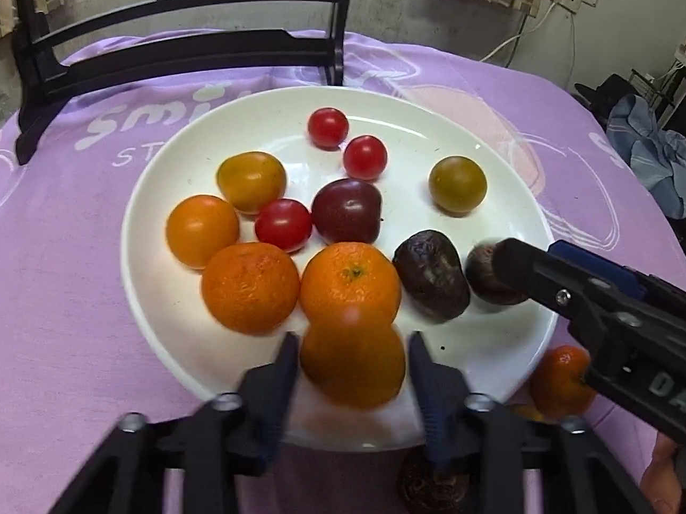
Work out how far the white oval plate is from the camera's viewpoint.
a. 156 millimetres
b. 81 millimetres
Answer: a
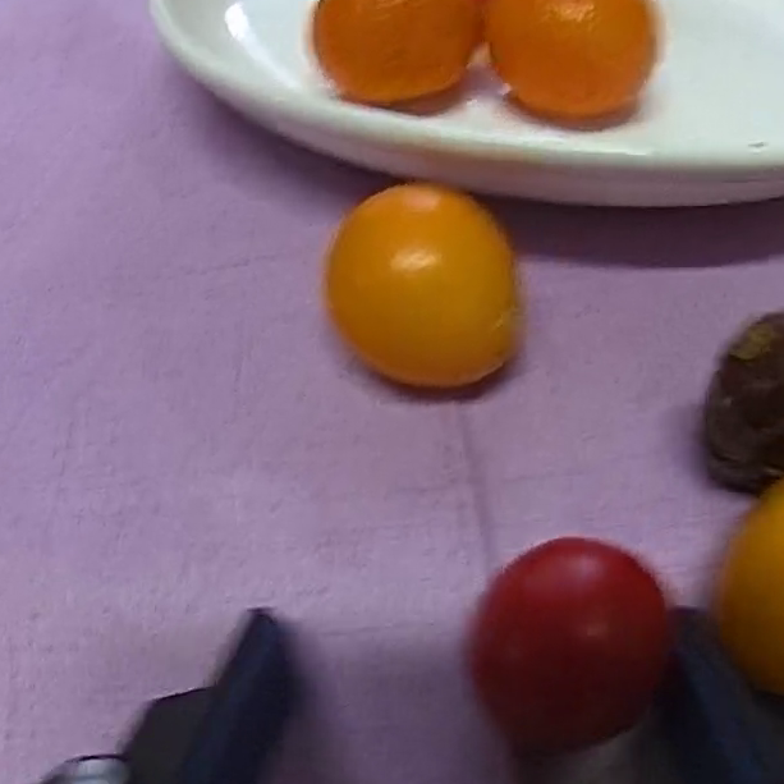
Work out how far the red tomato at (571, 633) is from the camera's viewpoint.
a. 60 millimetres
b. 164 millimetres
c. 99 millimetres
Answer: c
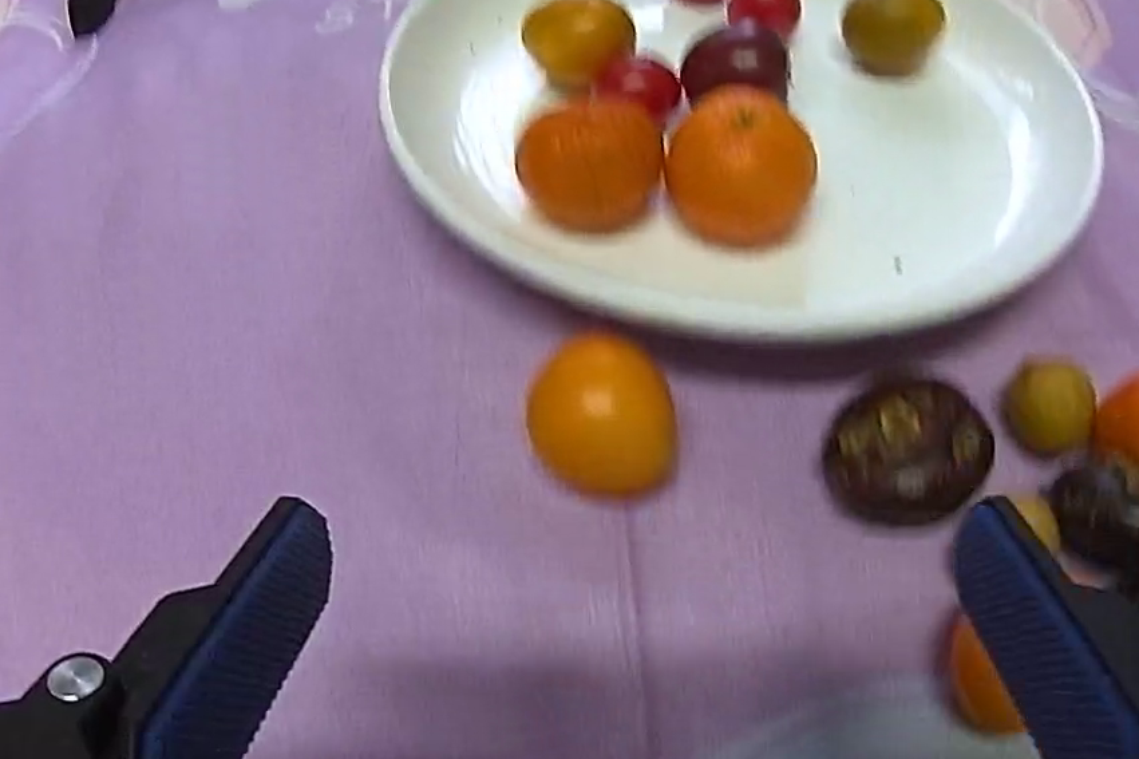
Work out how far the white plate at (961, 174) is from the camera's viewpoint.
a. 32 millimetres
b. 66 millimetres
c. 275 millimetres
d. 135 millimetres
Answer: c
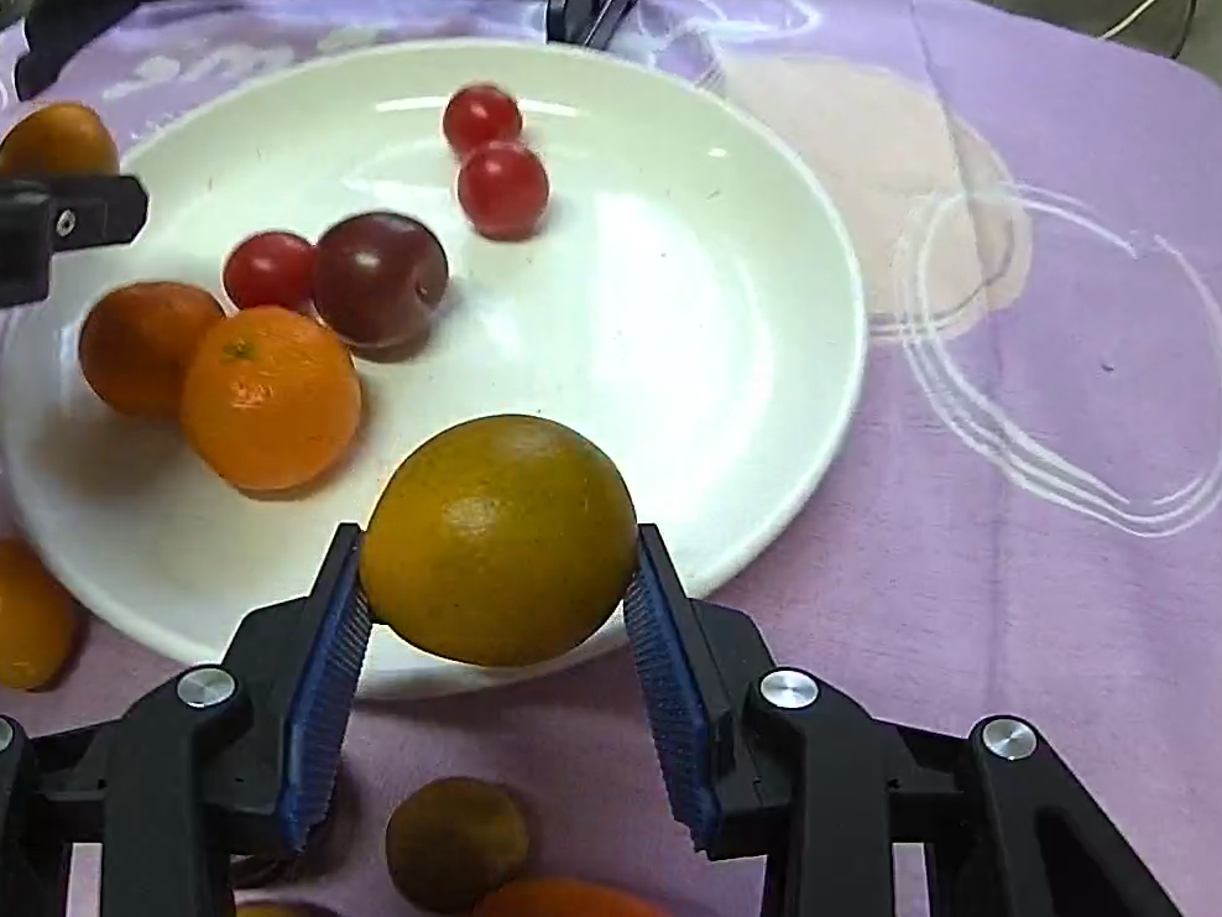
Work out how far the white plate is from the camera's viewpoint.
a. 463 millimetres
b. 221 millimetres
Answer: b
